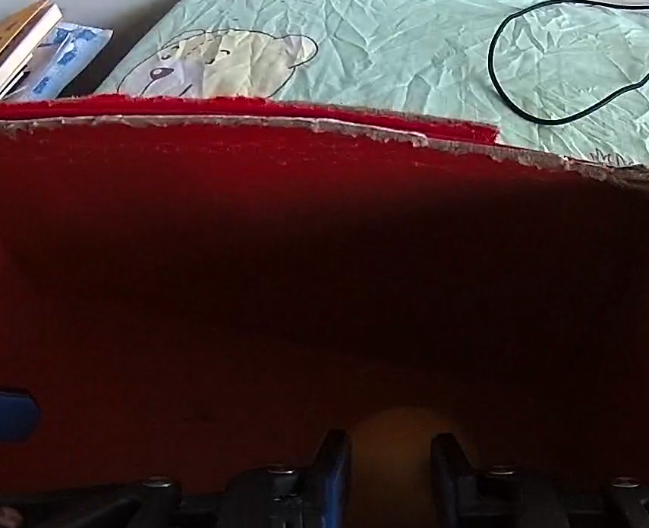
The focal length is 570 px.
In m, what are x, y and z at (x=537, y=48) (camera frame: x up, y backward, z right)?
(0.177, -0.410, 0.165)

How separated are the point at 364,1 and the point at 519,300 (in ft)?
1.255

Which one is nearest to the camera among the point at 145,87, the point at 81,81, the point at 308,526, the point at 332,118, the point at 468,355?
the point at 308,526

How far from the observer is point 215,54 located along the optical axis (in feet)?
1.438

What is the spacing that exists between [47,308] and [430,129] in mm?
239

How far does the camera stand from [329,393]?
0.244m

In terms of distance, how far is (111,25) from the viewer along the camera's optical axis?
620 mm

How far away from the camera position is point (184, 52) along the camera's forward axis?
0.448 m

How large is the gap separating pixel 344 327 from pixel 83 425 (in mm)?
135

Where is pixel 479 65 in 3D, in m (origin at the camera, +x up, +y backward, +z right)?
(0.151, -0.398, 0.112)

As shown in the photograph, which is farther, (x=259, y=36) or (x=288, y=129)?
(x=259, y=36)

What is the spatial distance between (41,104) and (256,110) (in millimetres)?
92

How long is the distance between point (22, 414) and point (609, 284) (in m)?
0.201

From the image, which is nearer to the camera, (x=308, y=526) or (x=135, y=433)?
(x=308, y=526)

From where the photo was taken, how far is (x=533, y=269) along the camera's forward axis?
0.577 feet

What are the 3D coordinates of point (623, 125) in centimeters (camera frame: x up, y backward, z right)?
(10.0, -34.5, 20.3)

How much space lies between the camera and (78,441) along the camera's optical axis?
0.242 meters

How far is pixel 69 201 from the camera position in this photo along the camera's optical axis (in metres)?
0.218

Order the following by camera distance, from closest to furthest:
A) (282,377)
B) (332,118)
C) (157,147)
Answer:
(332,118) → (157,147) → (282,377)

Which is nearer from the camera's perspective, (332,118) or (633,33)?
(332,118)

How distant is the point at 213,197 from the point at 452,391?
13.0 centimetres

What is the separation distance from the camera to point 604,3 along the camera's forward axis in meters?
0.460

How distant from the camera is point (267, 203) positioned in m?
0.188
